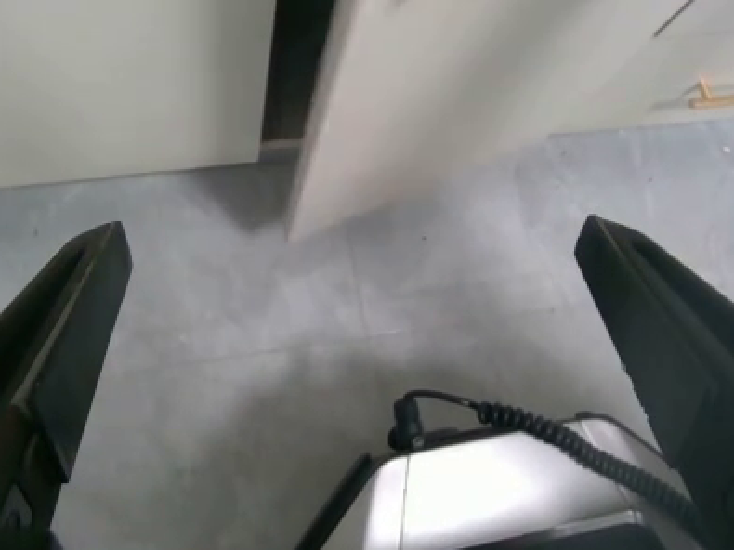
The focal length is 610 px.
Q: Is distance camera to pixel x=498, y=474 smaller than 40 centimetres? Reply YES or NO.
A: NO.
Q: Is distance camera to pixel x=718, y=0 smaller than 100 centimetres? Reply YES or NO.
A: YES.
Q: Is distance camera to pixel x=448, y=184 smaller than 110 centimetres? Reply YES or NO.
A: YES.
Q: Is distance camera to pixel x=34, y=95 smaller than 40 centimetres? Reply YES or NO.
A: NO.
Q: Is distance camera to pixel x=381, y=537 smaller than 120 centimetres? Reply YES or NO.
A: YES.
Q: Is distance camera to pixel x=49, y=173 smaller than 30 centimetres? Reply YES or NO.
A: NO.
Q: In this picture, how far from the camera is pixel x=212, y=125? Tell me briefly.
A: Close to 61.4 centimetres.
